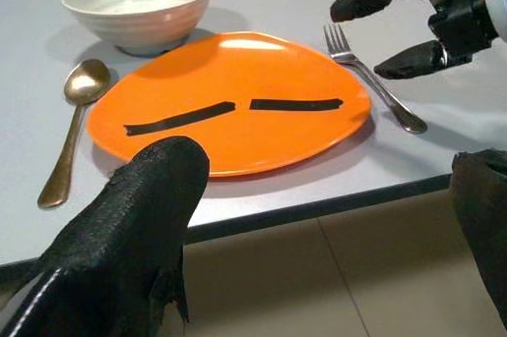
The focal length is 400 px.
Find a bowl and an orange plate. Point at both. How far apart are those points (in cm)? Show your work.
Bowl: at (128, 20), depth ≈ 36.7 cm
Orange plate: at (240, 67), depth ≈ 40.4 cm
Offset in the image plane ≈ 10.5 cm
Depth offset = 40.4 − 36.7 = 3.7 cm
Straight-line distance = √(offset in the image plane² + depth offset²) = √(10.5² + 3.7²) = 11.1 cm
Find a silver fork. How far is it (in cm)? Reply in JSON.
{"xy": [339, 46], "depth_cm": 43.9}
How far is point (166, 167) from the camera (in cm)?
8.1
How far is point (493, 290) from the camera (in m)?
0.080
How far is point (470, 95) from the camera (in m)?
0.368
